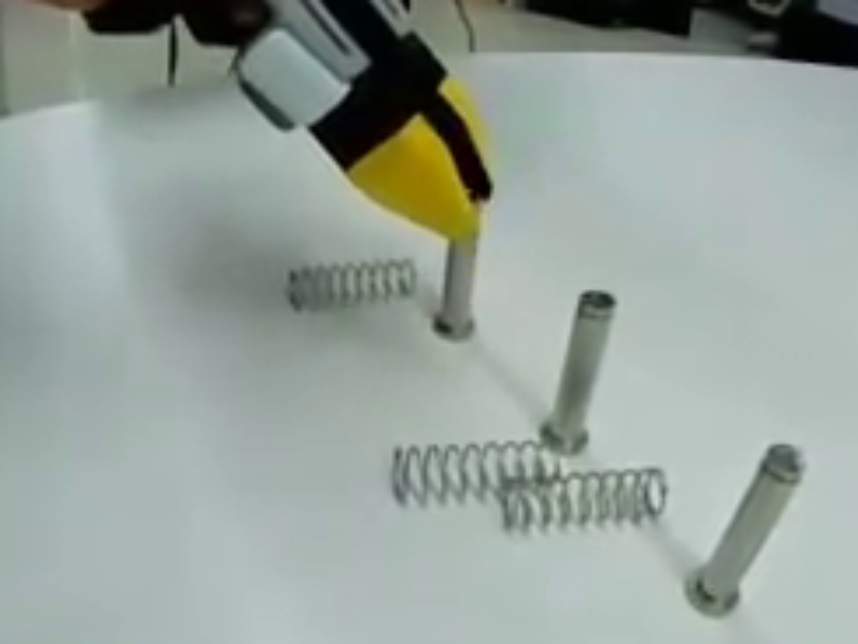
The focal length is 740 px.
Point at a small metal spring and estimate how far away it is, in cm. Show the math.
Pixel: (436, 474)
Opposite edges: (393, 476), (561, 468)
Size in pixels = sqrt((561 - 393)^2 + (476 - 468)^2) = 168 px
Actual size: about 5.6 cm
Distance from the camera = focal length * actual size / size in pixels = 740 * 5.6 / 168 = 24.7 cm
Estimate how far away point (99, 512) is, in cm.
21.1
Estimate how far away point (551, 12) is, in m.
4.319
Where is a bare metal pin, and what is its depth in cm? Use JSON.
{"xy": [716, 586], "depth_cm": 19.8}
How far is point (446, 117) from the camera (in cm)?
25.7
